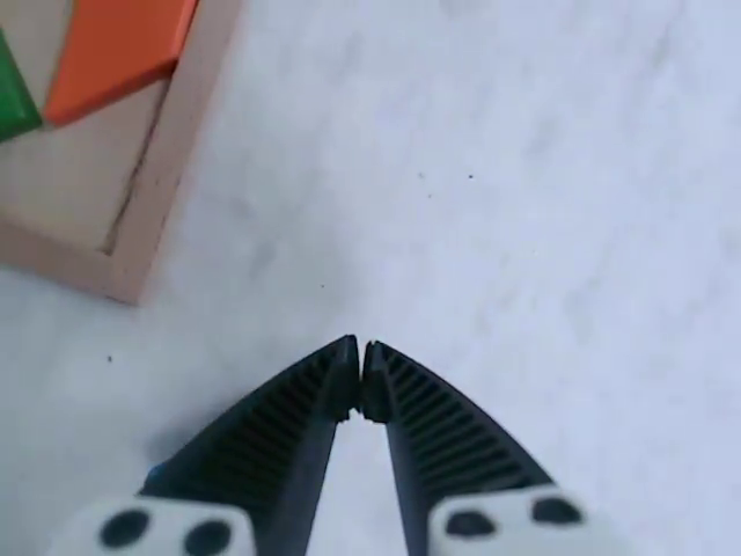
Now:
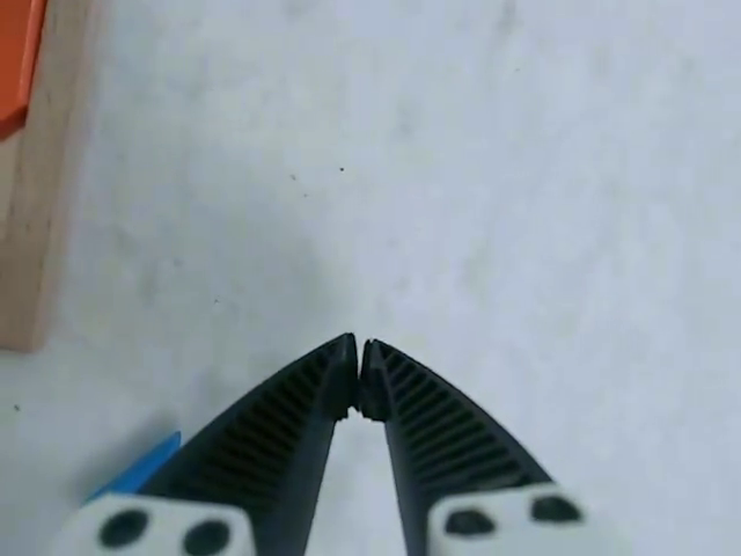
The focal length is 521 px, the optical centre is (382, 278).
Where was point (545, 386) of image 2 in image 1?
[623, 425]
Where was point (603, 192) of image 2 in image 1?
[715, 245]
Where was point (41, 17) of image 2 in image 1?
out of view
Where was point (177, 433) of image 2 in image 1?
hidden
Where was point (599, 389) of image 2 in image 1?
[673, 437]
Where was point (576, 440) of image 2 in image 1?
[642, 482]
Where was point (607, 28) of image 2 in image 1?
out of view
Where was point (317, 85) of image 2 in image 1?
[458, 89]
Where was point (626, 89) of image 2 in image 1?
out of view
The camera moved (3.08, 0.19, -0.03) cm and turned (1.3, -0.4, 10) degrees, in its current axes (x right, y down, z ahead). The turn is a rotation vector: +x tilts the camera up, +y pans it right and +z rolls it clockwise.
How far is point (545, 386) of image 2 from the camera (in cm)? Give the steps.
Same point in image 1: (623, 425)
Lens distortion: small
Corrected for the turn = (623, 425) rotated by (-1.3, 0.4, -10) degrees = (652, 393)
Disparity in x = 652 − 545 = 107 px
Pixels from centre = 652 − 382 = 270 px
Depth = (focal length × move right − pixels from centre × move ahead) ÷ disparity = (521 × 3.08 − 270 × (-0.03)) ÷ 107 = (1604.68 − (-8.1)) ÷ 107 = 1612.78 ÷ 107 = 15.1 cm
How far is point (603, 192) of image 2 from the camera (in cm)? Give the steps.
Same point in image 1: (715, 245)
Lens distortion: small
Corrected for the turn = (715, 245) rotated by (-1.3, 0.4, -10) degrees = (710, 199)
Disparity in x = 710 − 603 = 107 px
Pixels from centre = 710 − 382 = 328 px
Depth = (focal length × move right − pixels from centre × move ahead) ÷ disparity = (521 × 3.08 − 328 × (-0.03)) ÷ 107 = (1604.68 − (-9.84)) ÷ 107 = 1614.52 ÷ 107 = 15.1 cm
